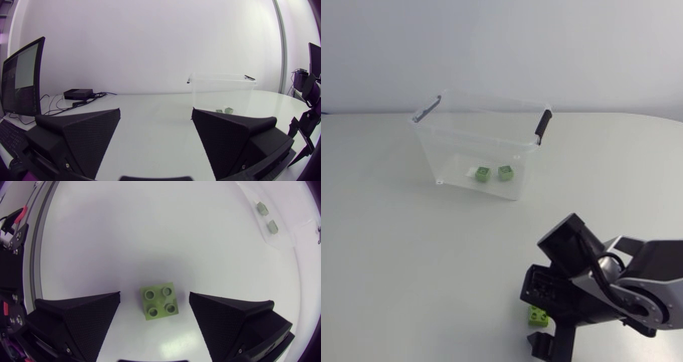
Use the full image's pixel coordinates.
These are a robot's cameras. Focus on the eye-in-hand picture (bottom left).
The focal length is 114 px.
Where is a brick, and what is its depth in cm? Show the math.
Position in the image: (160, 301)
Endpoints: (142, 304), (176, 298)
Apparent size = √((176 - 142)² + (304 - 298)²) = 35 px
Real size ≈ 3.2 cm
Distance from the camera = focal length · real size / apparent size = 114 · 3.2 / 35 = 10.4 cm
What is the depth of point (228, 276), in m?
0.135
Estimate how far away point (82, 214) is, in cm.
13.1
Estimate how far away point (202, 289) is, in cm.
12.6
